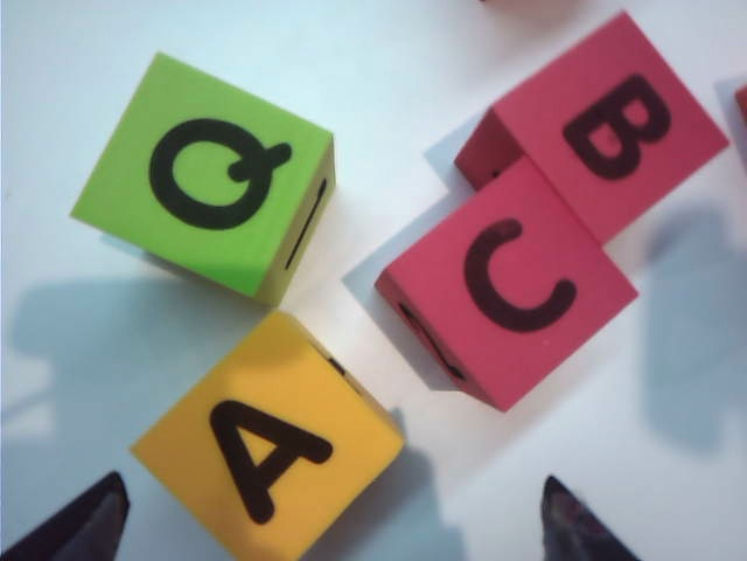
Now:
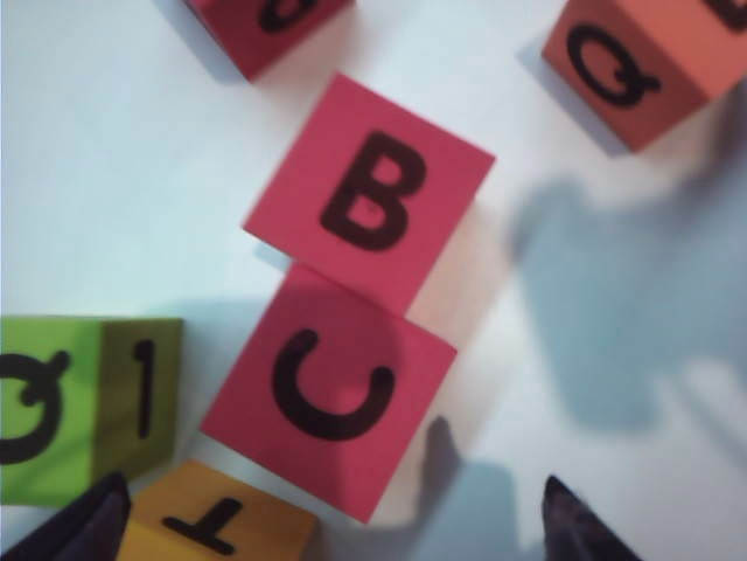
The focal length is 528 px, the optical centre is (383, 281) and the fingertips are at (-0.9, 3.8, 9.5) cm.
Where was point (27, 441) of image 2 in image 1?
[221, 213]
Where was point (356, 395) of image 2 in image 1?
[536, 296]
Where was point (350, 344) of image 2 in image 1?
[548, 250]
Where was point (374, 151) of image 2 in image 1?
[631, 91]
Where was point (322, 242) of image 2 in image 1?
[558, 149]
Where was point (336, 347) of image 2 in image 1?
[535, 247]
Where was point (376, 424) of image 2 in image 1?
[543, 330]
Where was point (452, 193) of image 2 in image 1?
[682, 157]
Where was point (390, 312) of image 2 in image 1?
[594, 237]
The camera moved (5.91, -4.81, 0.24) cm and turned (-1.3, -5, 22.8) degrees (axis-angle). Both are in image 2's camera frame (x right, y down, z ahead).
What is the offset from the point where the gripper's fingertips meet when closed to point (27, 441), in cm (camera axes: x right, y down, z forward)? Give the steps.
In image 1: (221, 213)
Lens distortion: small
Without the rotation = (221, 213) rotated by (1.3, 5, -22.8) degrees = (253, 261)
Parallax in x = 253 - 27 = 226 px
Pixels from centre = 253 - 383 = -130 px
Depth = (focal length × move right - pixels from centre × move ahead) / parallax = (528 × 5.91 - (-130) × 0.24) / 226 = (3120.48 - (-31.2)) / 226 = 3151.68 / 226 = 13.9 cm
Right of the camera = (x - centre x) × depth / focal length = (27 - 383) × 13.9 / 528 = -9.4 cm
Down from the camera = (y - centre y) × depth / focal length = (441 - 281) × 13.9 / 528 = 4.2 cm
From the fingertips = (right, down, depth) - fingertips = (-9.4, 4.2, 13.9) - (-0.9, 3.8, 9.5) = (-8.5, 0.4, 4.4) cm
Would closing now pinch that exact spot? no
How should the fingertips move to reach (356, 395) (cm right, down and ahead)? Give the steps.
In image 1: (536, 296)
Lens distortion: small
Without the rotation = (536, 296) rotated by (1.3, 5, -22.8) degrees = (578, 213)
Parallax in x = 578 - 356 = 222 px
Pixels from centre = 578 - 383 = 195 px
Depth = (focal length × move right - pixels from centre × move ahead) / parallax = (528 × 5.91 - 195 × 0.24) / 222 = (3120.48 - 46.8) / 222 = 3073.68 / 222 = 13.8 cm
Right of the camera = (x - centre x) × depth / focal length = (356 - 383) × 13.8 / 528 = -0.7 cm
Down from the camera = (y - centre y) × depth / focal length = (395 - 281) × 13.8 / 528 = 3.0 cm
From the fingertips = (right, down, depth) - fingertips = (-0.7, 3.0, 13.8) - (-0.9, 3.8, 9.5) = (0.2, -0.8, 4.3) cm
Would closing now pinch that exact spot? no
